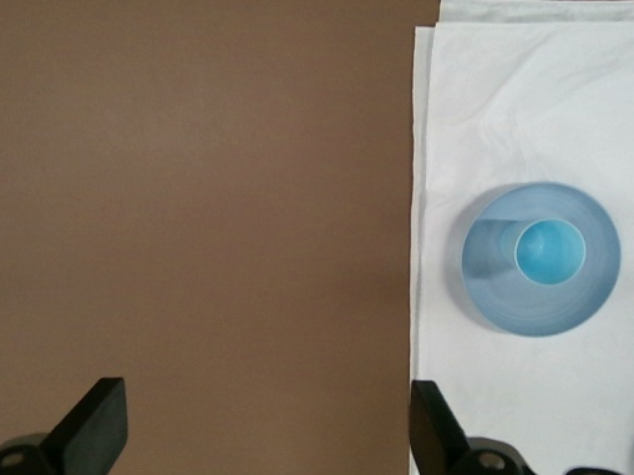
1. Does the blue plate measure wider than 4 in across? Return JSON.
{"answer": true}
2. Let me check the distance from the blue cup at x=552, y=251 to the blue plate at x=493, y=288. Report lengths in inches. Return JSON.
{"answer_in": 3.3}
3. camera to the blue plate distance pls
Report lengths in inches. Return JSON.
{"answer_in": 24.4}
